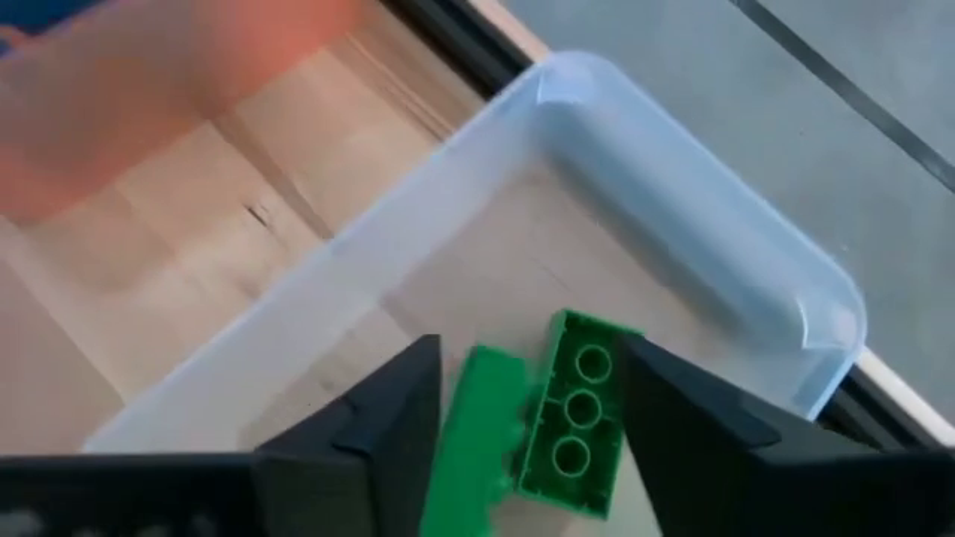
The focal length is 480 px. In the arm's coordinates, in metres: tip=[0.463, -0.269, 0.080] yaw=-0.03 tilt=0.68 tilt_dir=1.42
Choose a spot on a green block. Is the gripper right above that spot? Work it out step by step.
Green block: at (564, 469)
Spot straight below the gripper: (500, 375)
Offset right in the image ≈ 0.022 m
Offset up in the image ≈ -0.029 m
Image right, in the arm's axes = (cos(yaw), sin(yaw)) = (cos(-0.03), sin(-0.03)) = (1.000, -0.030)
Image up, in the arm's axes = (-sin(yaw), cos(yaw)) = (0.030, 1.000)
Move = offset right × image right + offset up × image up = 0.022 × (1.000, -0.030) + (-0.029) × (0.030, 1.000) = (0.021, -0.030) m
Target = tip + move = (0.463, -0.269) + (0.021, -0.030) = (0.484, -0.299) m
Length of the move = √(0.021² + (-0.030)²) = 0.037 m
Lined up (within 0.02 m)? 0.037 ≥ 0.02, so no
